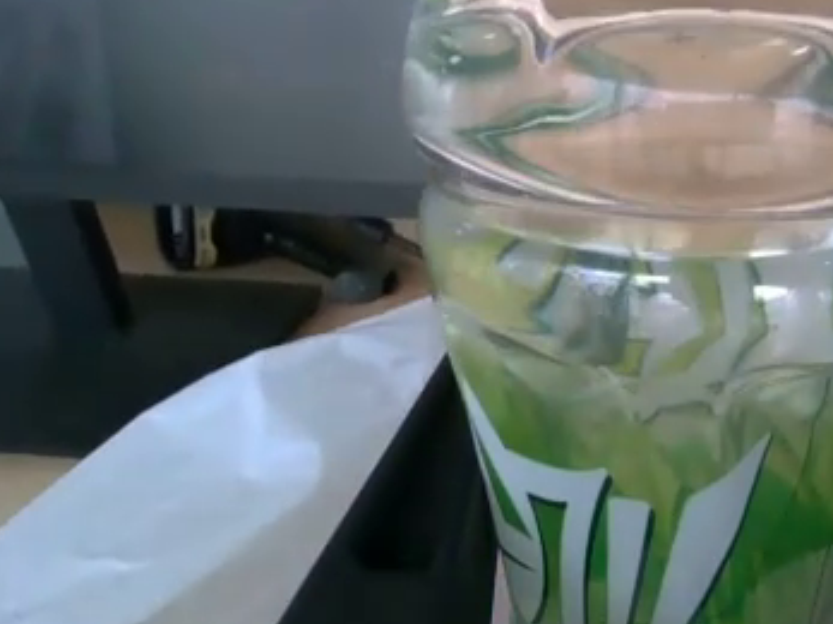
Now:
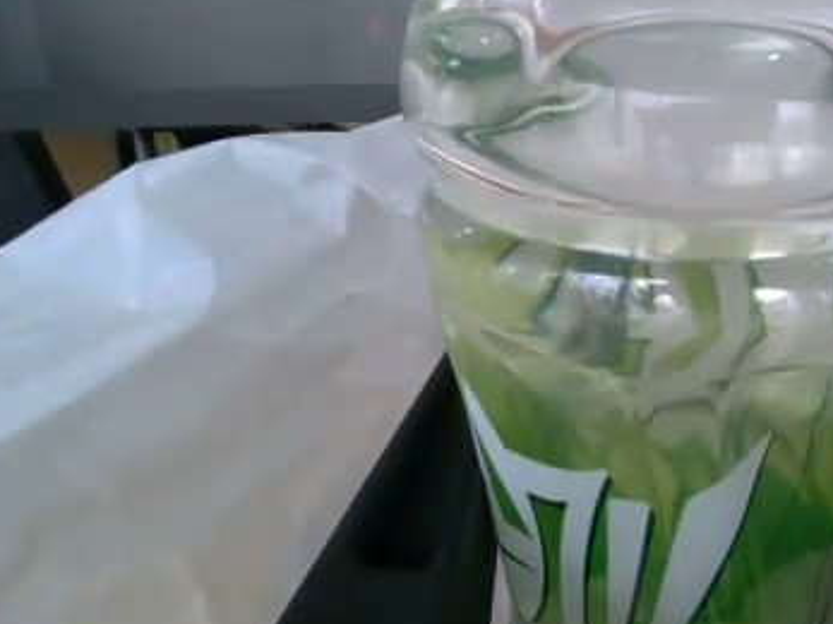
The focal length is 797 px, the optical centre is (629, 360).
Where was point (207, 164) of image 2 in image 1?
[315, 358]
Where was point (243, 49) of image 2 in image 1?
[297, 143]
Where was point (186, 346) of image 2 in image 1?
[290, 509]
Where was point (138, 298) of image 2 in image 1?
[260, 473]
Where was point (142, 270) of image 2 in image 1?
[264, 447]
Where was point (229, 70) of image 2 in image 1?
[281, 160]
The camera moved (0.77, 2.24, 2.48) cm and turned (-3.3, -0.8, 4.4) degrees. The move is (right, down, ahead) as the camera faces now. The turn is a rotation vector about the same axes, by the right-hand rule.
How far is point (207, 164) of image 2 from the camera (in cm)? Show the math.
Match in image 1: (315, 358)
Lens distortion: small
Corrected for the turn = (315, 358) rotated by (3.3, 0.8, -4.4) degrees = (327, 336)
Shift in y = 336 - 164 = 172 px
Pixels from centre = 336 - 360 = -24 px
Depth = (focal length × move down - pixels from centre × move ahead) / shift = (797 × 2.24 - (-24) × 2.48) / 172 = (1785.28 - (-59.52)) / 172 = 1844.8 / 172 = 10.7 cm
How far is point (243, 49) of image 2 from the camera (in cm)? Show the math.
Match in image 1: (297, 143)
Lens distortion: small
Corrected for the turn = (297, 143) rotated by (3.3, 0.8, -4.4) degrees = (287, 121)
Shift in y = 121 - 49 = 72 px
Pixels from centre = 121 - 360 = -239 px
Depth = (focal length × move down - pixels from centre × move ahead) / shift = (797 × 2.24 - (-239) × 2.48) / 72 = (1785.28 - (-592.72)) / 72 = 2378 / 72 = 33.0 cm
